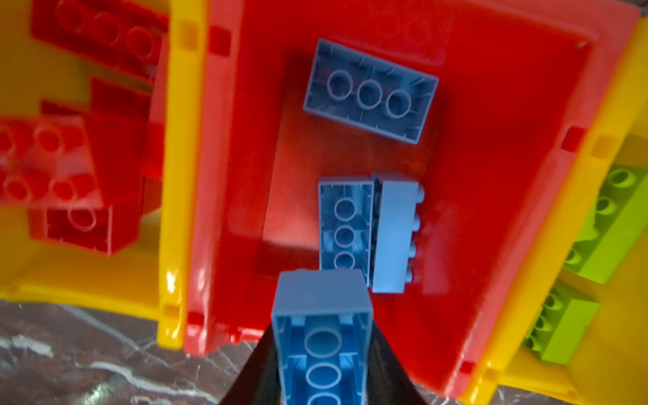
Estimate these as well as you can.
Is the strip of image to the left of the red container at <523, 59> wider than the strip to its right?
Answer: yes
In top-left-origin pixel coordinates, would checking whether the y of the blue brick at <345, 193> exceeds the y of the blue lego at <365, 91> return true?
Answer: yes
